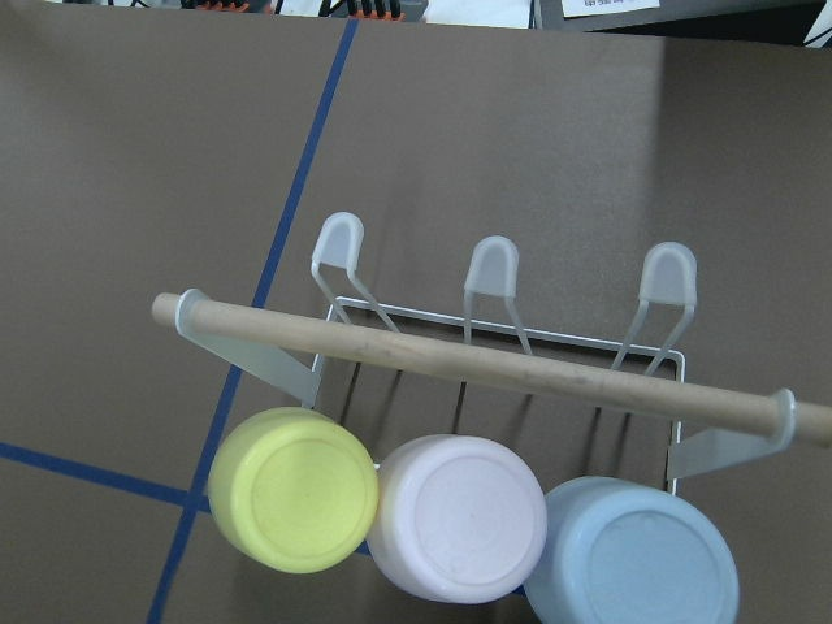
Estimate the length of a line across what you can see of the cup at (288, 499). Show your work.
Real size ≈ 5.6 cm
Opposite edges: (258, 559), (328, 420)
Size in the image = √((328 − 258)² + (559 − 420)²) = 156 px
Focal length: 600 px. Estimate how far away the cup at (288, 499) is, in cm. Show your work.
Depth = focal length × real size ÷ size in the image = 600 × 5.6 ÷ 156 = 21.5 cm
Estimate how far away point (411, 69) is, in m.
0.48
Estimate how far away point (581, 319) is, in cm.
39.2
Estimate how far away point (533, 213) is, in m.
0.42
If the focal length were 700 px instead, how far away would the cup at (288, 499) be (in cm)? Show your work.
Depth = focal length × real size ÷ size in the image = 700 × 5.6 ÷ 156 = 25.1 cm
